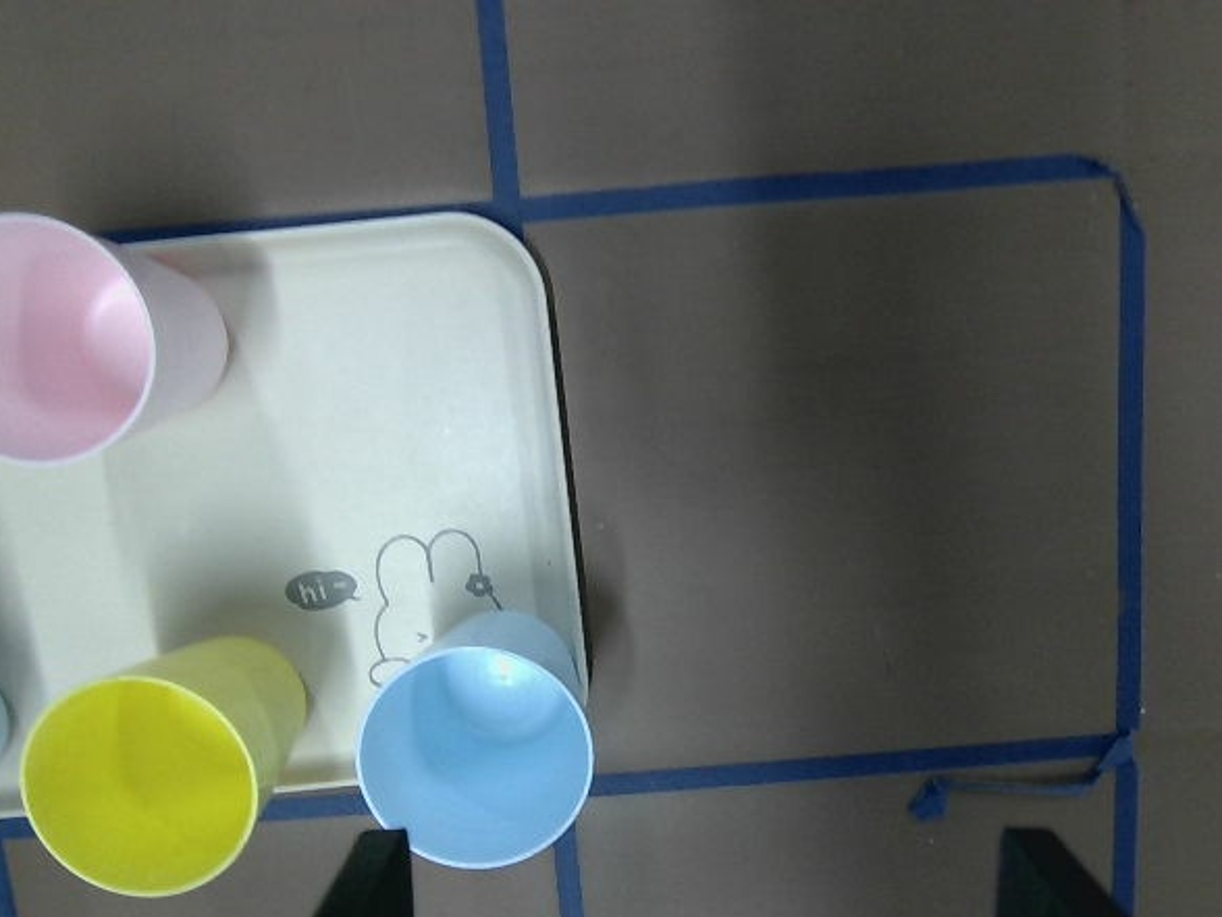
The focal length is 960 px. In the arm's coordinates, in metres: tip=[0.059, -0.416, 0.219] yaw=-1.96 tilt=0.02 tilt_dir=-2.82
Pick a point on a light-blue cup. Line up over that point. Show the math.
Light-blue cup: pixel (474, 743)
Where the gripper would land: (666, 570)
Gap right in the picture ~ -0.078 m
Gap up in the picture ~ -0.065 m
Picture right, in the arm's axes = (cos(yaw), sin(yaw)) = (cos(-1.96), sin(-1.96)) = (-0.379, -0.925)
Picture up, in the arm's axes = (-sin(yaw), cos(yaw)) = (0.925, -0.379)
Move = gap right * picture right + gap up * picture up = -0.078 * (-0.379, -0.925) + (-0.065) * (0.925, -0.379) = (-0.031, 0.097) m
Goal = tip + move = (0.059, -0.416) + (-0.031, 0.097) = (0.028, -0.319) m
Length of the move = sqrt((-0.031)**2 + 0.097**2) = 0.102 m
Lined up before moving (within 0.02 m)? 0.102 >= 0.02, so no
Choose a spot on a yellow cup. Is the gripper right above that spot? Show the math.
Yellow cup: pixel (150, 768)
Where the gripper would land: (666, 570)
Gap right in the picture ~ -0.193 m
Gap up in the picture ~ -0.061 m
Picture right, in the arm's axes = (cos(yaw), sin(yaw)) = (cos(-1.96), sin(-1.96)) = (-0.379, -0.925)
Picture up, in the arm's axes = (-sin(yaw), cos(yaw)) = (0.925, -0.379)
Move = gap right * picture right + gap up * picture up = -0.193 * (-0.379, -0.925) + (-0.061) * (0.925, -0.379) = (0.017, 0.202) m
Goal = tip + move = (0.059, -0.416) + (0.017, 0.202) = (0.076, -0.214) m
Length of the move = sqrt(0.017**2 + 0.202**2) = 0.203 m
Lined up (within 0.02 m)? 0.203 >= 0.02, so no
